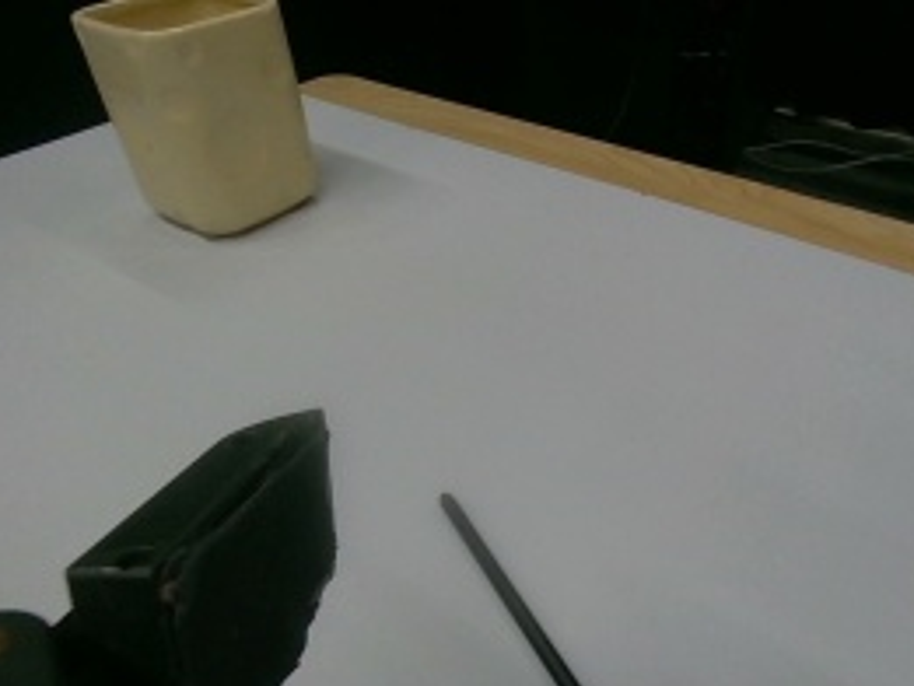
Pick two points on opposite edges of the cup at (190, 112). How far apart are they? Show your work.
Actual span ≈ 9.7 cm
Edge pixels: (117, 131), (294, 86)
Span in pixels = sqrt((294 - 117)^2 + (131 - 86)^2) = 183 px
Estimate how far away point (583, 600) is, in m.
0.247
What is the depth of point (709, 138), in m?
1.854
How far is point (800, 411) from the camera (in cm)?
31.4
